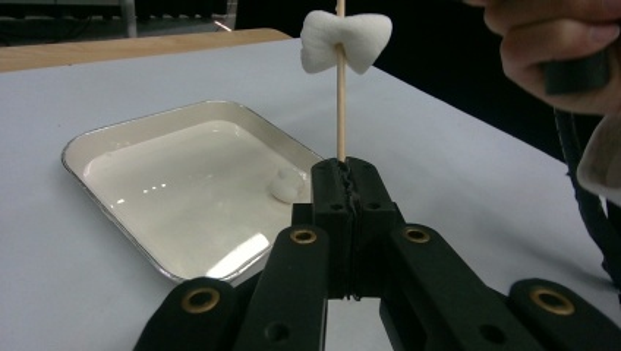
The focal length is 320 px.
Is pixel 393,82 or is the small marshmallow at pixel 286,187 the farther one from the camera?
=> pixel 393,82
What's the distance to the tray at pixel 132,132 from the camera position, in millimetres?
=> 240 mm.
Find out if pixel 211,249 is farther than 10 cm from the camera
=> Yes
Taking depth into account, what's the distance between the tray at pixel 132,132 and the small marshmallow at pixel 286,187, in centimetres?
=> The distance is about 12.4 cm.
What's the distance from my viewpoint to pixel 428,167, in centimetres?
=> It's about 33.5 cm away.
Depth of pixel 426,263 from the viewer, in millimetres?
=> About 64 mm.
